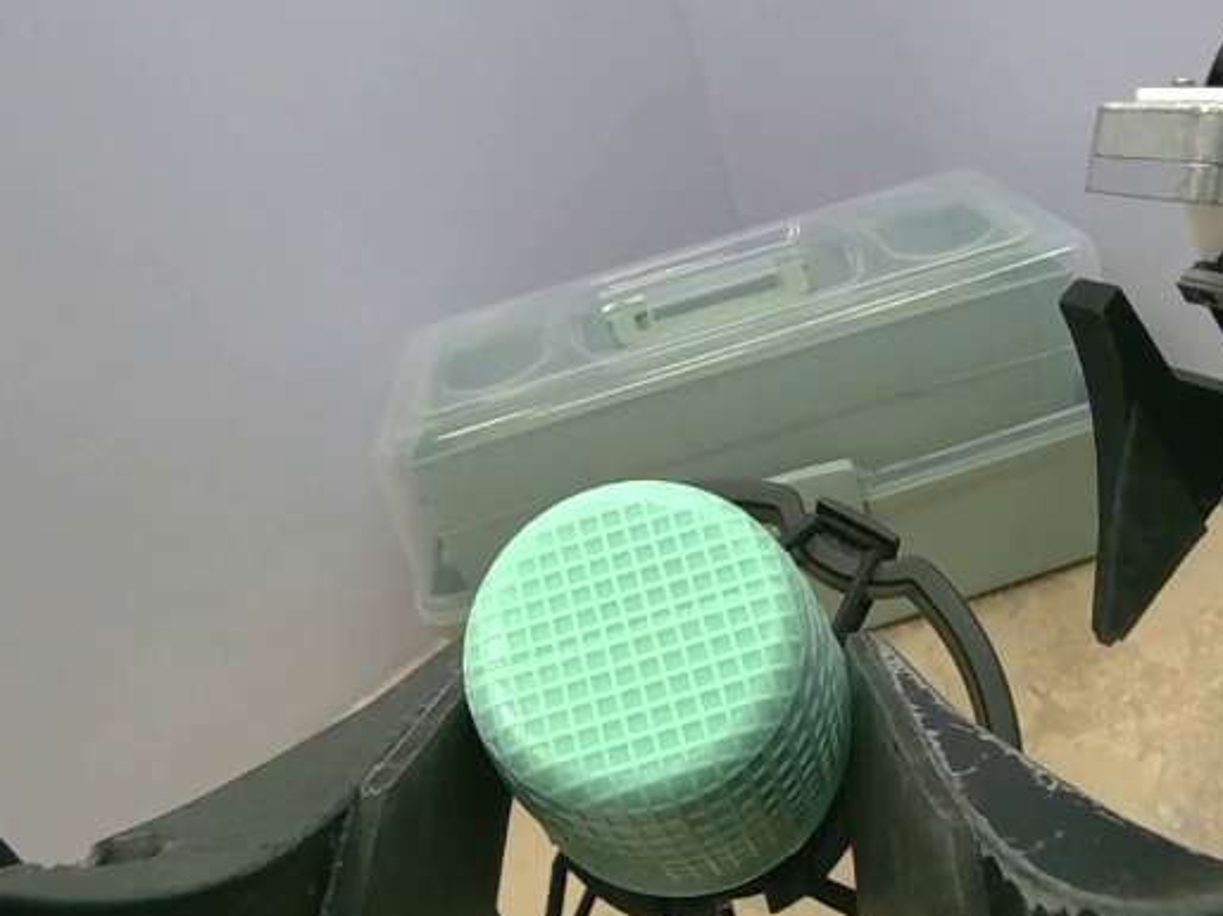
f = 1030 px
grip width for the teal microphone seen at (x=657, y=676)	0.037 metres
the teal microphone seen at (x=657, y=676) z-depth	0.105 metres
